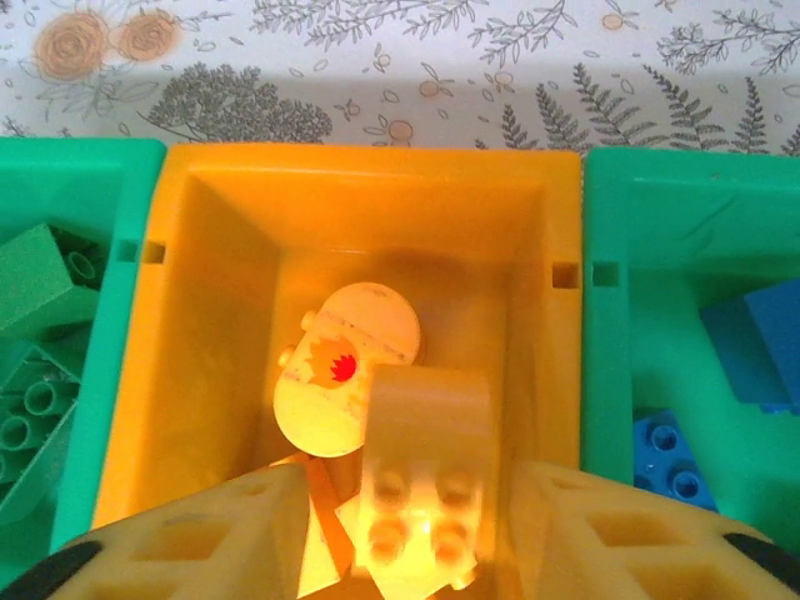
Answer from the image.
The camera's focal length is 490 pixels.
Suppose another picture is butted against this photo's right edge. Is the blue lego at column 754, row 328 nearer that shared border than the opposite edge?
yes
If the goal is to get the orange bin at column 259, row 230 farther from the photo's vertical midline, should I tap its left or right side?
right
